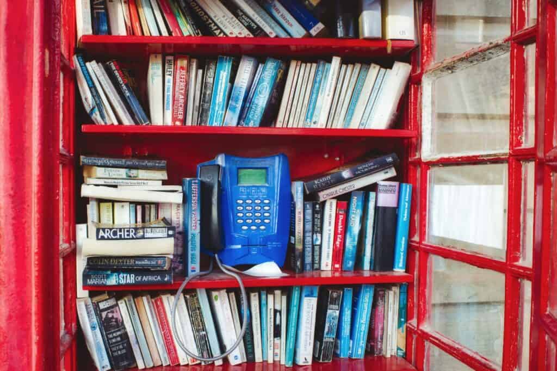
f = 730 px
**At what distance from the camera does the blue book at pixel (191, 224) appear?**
1.60 m

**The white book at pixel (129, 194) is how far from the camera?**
1.56 m

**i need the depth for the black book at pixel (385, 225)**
1.69 m

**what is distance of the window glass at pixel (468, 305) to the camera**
1.51 m

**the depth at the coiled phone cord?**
1.63 m

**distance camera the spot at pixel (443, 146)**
1.60 m

